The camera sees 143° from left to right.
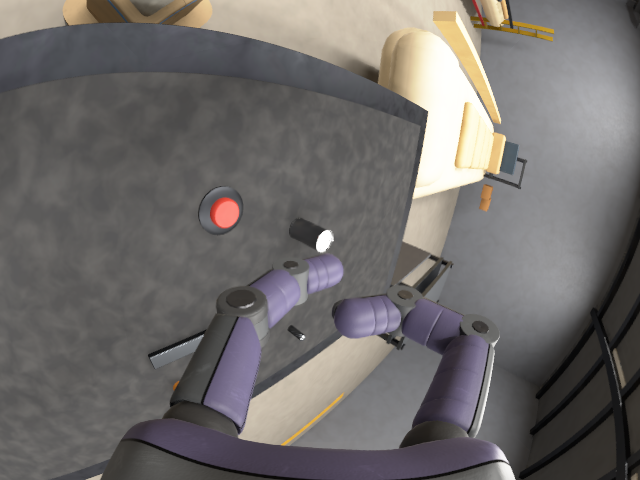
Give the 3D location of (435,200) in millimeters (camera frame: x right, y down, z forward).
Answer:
(2171, -743, 4466)

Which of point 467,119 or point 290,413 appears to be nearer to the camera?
point 467,119

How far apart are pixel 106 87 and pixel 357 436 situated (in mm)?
6002

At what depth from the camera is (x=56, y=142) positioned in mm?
191

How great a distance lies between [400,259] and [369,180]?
5.081 feet

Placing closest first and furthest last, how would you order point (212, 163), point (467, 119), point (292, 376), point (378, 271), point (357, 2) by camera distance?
point (212, 163) → point (378, 271) → point (357, 2) → point (467, 119) → point (292, 376)

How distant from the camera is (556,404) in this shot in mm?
3450

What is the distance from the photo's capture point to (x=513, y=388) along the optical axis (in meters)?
5.090

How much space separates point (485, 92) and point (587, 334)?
20.800 feet

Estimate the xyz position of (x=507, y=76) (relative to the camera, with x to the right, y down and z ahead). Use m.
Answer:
(4.571, -3.986, 4.179)

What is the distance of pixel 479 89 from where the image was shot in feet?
7.051

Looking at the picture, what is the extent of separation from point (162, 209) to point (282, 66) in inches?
13.47

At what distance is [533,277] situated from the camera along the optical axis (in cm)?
497.0

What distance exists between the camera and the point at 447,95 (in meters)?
1.086

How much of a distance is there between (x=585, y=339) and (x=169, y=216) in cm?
798.0

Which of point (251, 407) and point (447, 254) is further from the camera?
point (447, 254)

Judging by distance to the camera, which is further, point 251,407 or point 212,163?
point 251,407

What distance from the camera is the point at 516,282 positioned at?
533.1 centimetres

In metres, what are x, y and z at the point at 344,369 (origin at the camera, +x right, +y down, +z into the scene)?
(0.434, 2.294, 4.148)

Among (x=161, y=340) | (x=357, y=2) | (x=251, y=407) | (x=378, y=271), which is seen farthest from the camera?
(x=251, y=407)

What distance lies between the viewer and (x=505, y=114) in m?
4.571

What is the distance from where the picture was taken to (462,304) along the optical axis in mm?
6565

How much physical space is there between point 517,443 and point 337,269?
25.141 feet
